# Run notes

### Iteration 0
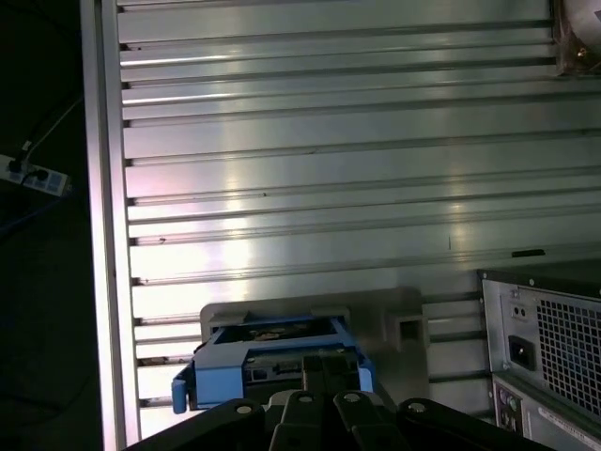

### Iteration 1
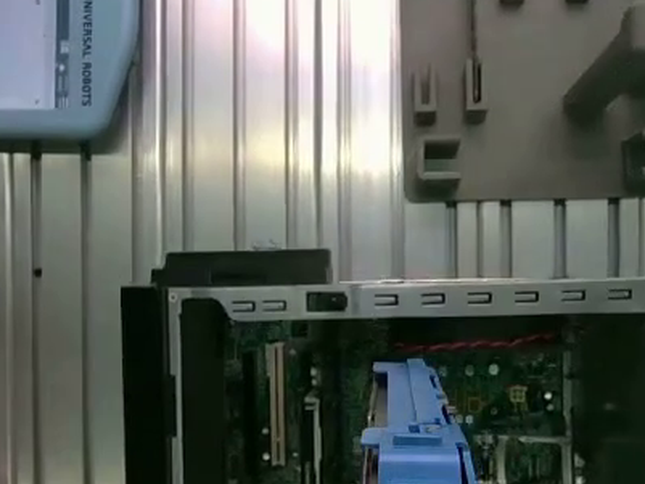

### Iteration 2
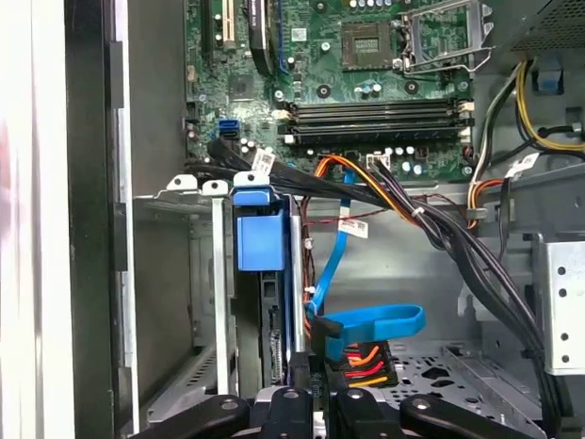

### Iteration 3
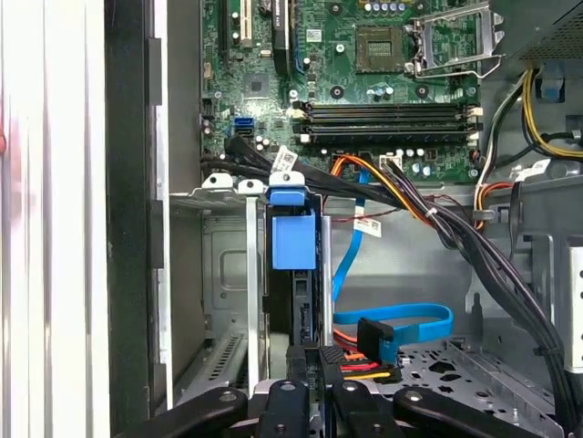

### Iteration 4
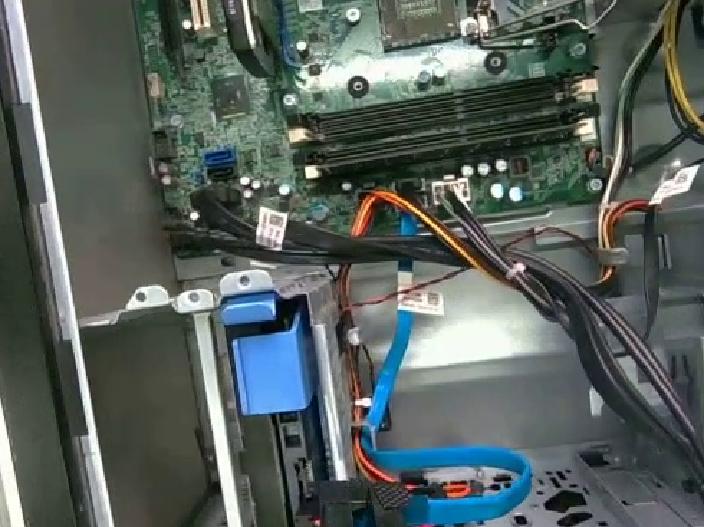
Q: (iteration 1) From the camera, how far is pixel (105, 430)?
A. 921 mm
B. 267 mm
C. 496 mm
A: C
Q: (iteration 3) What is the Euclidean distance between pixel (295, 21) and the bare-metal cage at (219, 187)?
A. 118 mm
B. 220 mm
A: B
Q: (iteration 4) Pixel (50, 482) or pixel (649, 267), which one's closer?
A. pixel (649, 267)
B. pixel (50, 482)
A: B
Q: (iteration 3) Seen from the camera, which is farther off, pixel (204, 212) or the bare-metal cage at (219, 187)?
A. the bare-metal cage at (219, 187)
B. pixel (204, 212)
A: B
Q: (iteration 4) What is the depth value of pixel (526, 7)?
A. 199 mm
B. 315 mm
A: B
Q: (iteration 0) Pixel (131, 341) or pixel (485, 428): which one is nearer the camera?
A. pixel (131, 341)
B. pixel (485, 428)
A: B
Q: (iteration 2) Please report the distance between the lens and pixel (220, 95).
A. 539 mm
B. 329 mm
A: B
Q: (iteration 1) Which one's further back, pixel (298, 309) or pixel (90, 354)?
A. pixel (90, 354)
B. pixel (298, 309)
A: A
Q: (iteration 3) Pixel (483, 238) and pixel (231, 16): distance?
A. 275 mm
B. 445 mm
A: A
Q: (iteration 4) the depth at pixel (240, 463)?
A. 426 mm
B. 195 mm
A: B
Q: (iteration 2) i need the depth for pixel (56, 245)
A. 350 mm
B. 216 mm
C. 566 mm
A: A
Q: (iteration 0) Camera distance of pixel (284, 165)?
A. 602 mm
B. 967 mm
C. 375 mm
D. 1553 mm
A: C
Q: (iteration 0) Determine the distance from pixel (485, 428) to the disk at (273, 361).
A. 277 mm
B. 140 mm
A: B
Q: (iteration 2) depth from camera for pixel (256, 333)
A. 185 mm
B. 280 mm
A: A
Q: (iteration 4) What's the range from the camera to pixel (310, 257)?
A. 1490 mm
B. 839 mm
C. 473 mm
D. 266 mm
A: D
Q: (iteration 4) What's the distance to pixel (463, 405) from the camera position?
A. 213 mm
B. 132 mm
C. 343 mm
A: C
